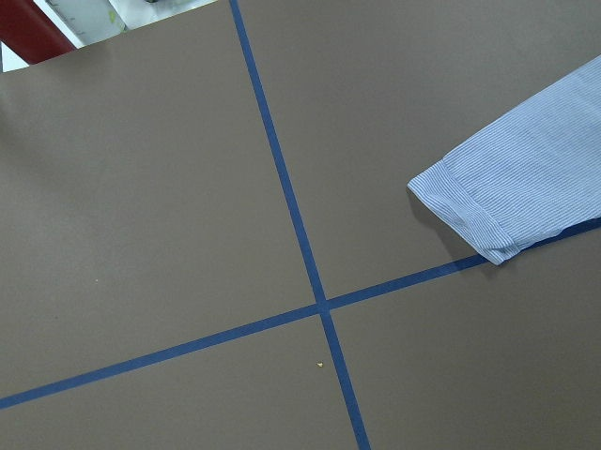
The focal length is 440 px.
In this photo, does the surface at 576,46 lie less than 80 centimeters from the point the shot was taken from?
Yes

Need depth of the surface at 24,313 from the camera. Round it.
46 centimeters

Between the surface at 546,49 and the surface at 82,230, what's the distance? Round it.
54 centimeters

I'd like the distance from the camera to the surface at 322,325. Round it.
42 centimeters

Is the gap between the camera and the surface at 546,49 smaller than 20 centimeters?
No

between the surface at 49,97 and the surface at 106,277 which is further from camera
The surface at 49,97

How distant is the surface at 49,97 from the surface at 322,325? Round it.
44 centimeters

